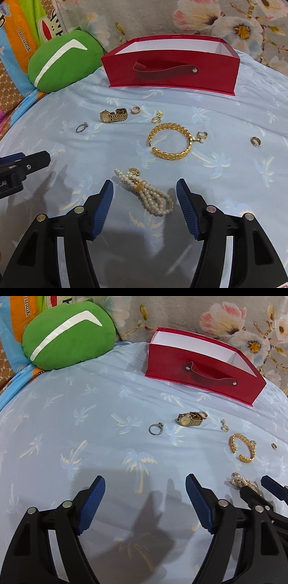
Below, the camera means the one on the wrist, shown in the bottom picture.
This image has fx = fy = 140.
1. depth of the spot at pixel (126,328) relative to the red box located at (202,371), how much more
Give it in m. Roughly is fine.
0.14m
2. depth of the green round cushion located at (67,338)
Give it in m. Roughly is fine.
0.29m
3. Which is farther out, the spot at pixel (28,429) or the spot at pixel (157,344)?
The spot at pixel (157,344)
4. Say which is nearer to the lens: the spot at pixel (254,399) or the spot at pixel (105,494).
The spot at pixel (105,494)
